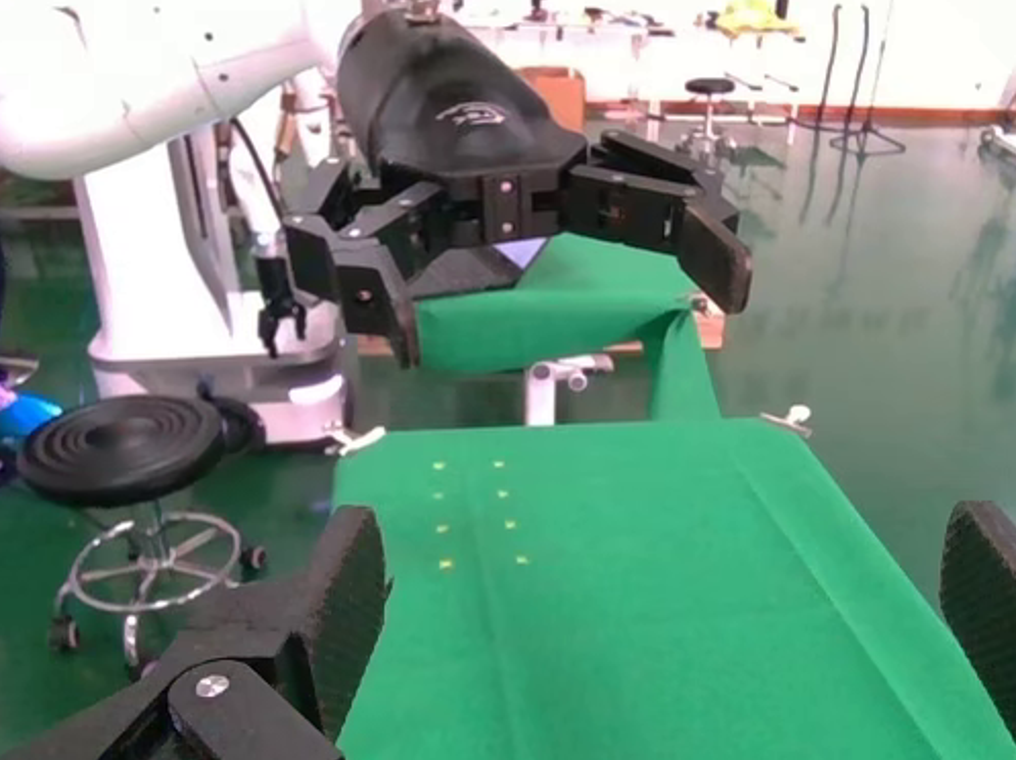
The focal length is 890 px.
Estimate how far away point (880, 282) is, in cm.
313.8
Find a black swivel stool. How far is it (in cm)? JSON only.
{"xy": [123, 448], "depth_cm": 144.8}
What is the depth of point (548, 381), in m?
1.76
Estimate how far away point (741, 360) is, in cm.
266.0
